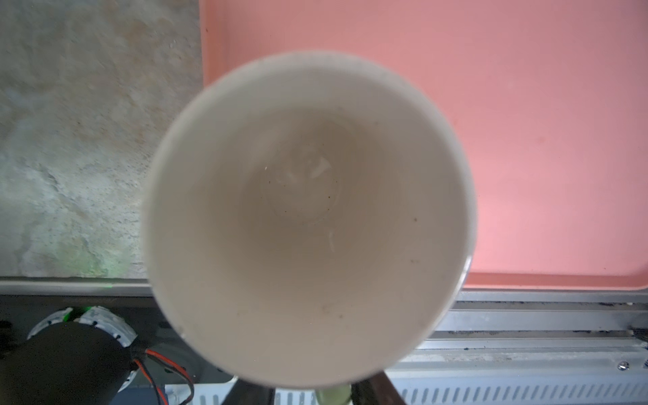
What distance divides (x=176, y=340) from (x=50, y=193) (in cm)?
12.5

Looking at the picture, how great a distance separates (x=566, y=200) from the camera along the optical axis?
0.583 ft

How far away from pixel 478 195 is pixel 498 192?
1.6 centimetres

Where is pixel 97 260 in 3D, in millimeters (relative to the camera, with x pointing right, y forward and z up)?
(-153, 162, -29)

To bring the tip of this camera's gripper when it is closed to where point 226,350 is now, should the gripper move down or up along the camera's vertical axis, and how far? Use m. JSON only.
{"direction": "up", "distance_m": 0.017}

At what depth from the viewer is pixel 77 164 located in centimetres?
14.3

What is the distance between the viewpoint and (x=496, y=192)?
171 millimetres

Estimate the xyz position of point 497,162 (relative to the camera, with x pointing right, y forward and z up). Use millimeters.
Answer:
(133, 164, 36)

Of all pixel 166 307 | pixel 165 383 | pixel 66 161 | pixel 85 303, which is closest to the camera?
pixel 166 307

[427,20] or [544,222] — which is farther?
[544,222]

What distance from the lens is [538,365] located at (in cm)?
22.8

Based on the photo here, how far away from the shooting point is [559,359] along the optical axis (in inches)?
8.97

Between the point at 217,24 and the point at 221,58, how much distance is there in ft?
0.050

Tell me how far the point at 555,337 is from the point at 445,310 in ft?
0.886

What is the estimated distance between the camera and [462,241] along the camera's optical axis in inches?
2.59

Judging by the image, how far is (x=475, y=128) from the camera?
156mm

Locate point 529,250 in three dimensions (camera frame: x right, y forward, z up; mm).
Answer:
(179, 188, -27)

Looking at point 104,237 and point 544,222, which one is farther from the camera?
point 544,222

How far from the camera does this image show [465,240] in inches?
2.55

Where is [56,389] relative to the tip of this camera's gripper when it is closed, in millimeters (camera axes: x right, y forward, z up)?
(-137, 27, -36)

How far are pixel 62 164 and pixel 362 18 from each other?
0.201m

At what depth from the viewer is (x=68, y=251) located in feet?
0.520

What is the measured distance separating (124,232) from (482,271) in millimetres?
276

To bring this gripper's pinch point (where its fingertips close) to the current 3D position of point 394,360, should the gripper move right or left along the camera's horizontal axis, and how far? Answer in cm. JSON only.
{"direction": "right", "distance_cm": 2.4}

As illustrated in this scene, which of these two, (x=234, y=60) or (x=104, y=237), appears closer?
(x=234, y=60)

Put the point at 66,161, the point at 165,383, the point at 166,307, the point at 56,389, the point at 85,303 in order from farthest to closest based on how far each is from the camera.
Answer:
the point at 165,383 → the point at 85,303 → the point at 66,161 → the point at 56,389 → the point at 166,307

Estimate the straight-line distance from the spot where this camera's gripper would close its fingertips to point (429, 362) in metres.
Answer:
0.181
